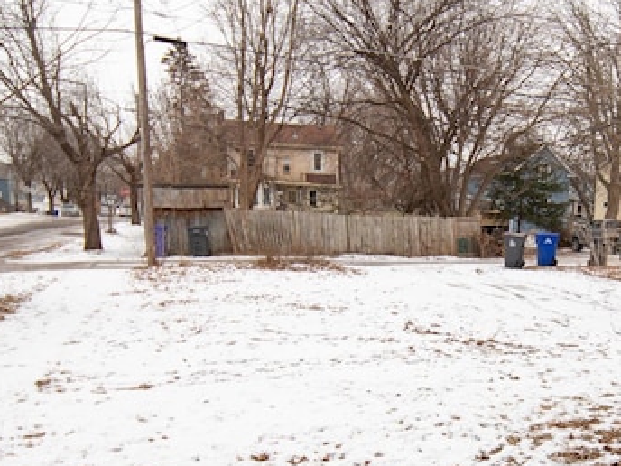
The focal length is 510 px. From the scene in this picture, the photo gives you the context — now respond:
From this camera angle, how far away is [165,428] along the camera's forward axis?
3.95 meters

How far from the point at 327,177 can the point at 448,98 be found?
21769 mm

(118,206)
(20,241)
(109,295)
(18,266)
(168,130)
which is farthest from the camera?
(118,206)

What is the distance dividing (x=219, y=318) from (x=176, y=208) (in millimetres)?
10274

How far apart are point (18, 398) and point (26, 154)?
2257 inches

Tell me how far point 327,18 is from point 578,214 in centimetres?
2953

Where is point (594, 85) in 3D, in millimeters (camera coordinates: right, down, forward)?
(8115, -4237, 13419)

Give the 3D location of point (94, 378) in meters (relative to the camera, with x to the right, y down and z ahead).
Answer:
(-1.96, 1.37, 5.30)

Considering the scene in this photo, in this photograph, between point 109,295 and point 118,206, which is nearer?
point 109,295

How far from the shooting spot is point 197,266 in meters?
14.1

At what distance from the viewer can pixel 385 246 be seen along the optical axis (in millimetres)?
18009

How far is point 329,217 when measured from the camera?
17568 mm

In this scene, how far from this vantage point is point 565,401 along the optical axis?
385 centimetres

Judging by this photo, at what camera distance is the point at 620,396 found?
12.8 feet

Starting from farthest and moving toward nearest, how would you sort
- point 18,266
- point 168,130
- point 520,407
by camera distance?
point 168,130, point 18,266, point 520,407

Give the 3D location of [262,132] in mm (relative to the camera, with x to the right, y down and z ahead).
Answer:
(-1575, -3664, 19399)

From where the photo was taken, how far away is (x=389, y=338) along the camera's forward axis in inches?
244

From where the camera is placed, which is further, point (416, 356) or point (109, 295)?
point (109, 295)

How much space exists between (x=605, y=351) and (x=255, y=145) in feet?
55.4

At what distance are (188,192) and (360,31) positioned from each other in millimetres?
7879

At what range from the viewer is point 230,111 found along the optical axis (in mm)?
24825

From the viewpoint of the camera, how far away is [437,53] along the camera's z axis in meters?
17.4

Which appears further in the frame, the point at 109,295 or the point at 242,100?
the point at 242,100
